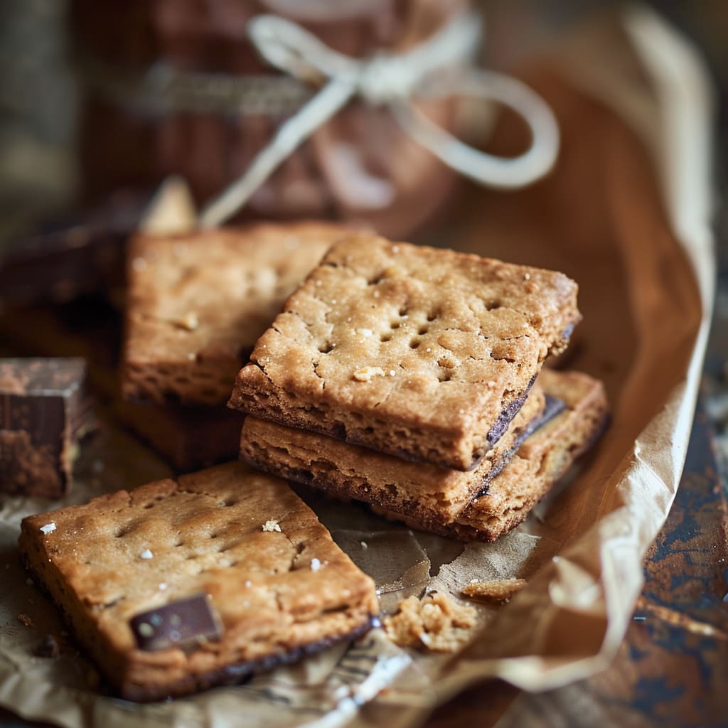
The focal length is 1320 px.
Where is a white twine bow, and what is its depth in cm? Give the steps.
Location: (397, 95)
Endpoints: (301, 107), (552, 113)
Size in pixels = √((552 - 301)² + (113 - 107)²) = 251 px
Real size ≈ 7.4 cm
Distance from the camera = focal length × real size / size in pixels = 1320 × 7.4 / 251 = 38.9 cm
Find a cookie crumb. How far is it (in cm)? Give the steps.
Location: (430, 623)
Endpoints: (384, 625), (475, 622)
Size in pixels = √((475 - 384)² + (625 - 622)²) = 91 px
Real size ≈ 1.9 cm
Distance from the camera = focal length × real size / size in pixels = 1320 × 1.9 / 91 = 27.6 cm
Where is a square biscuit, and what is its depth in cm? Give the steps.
Location: (200, 579)
Endpoints: (31, 573), (372, 587)
Size in pixels = √((372 - 31)² + (587 - 573)²) = 341 px
Real size ≈ 6.9 cm
Distance from the camera = focal length × real size / size in pixels = 1320 × 6.9 / 341 = 26.7 cm
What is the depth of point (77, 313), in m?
0.376
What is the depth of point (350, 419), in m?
0.278
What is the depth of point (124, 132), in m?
0.392
